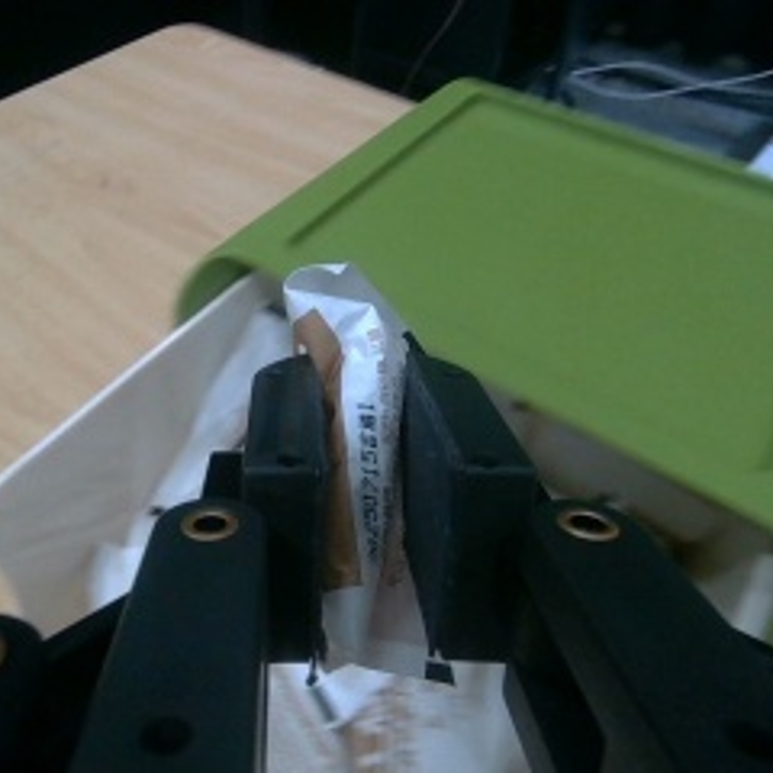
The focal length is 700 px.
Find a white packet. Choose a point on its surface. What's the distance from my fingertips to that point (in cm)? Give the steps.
Where the fingertips would meet: pixel (344, 426), depth ≈ 11.2 cm
White packet: pixel (343, 320), depth ≈ 11.7 cm
Forward = object depth - fingertip depth = 11.7 - 11.2 = 0.5 cm
Right of the fingertips ≈ 0.0 cm
Down from the fingertips ≈ -1.7 cm
Straight-line distance = √(forward² + right² + down²) = √(0.5² + 0.0² + (-1.7)²) = 1.8 cm
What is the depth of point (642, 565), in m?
0.07
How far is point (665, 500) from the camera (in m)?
0.18
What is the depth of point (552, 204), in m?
0.19
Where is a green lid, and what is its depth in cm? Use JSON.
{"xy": [658, 288], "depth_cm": 17.0}
